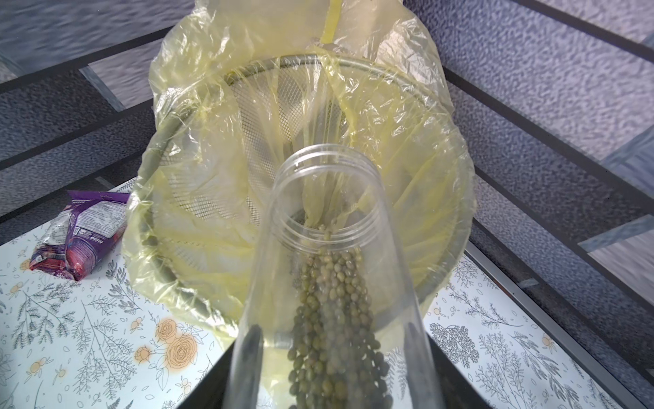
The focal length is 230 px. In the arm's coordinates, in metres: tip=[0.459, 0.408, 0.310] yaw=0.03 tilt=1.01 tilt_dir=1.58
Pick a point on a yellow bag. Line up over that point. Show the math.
Yellow bag: pixel (355, 88)
Spot straight below the gripper: (324, 350)
Error right in the image ≈ 0.023 m
Error up in the image ≈ 0.201 m
Image right, in the arm's axes = (cos(yaw), sin(yaw)) = (cos(0.03), sin(0.03)) = (1.000, 0.030)
Image up, in the arm's axes = (-sin(yaw), cos(yaw)) = (-0.030, 1.000)
Move = error right × image right + error up × image up = 0.023 × (1.000, 0.030) + 0.201 × (-0.030, 1.000) = (0.017, 0.202) m
Goal = tip + move = (0.459, 0.408) + (0.017, 0.202) = (0.476, 0.610) m
Length of the move = √(0.017² + 0.202²) = 0.203 m
Already lined up (within 0.02 m)? 0.203 ≥ 0.02, so no
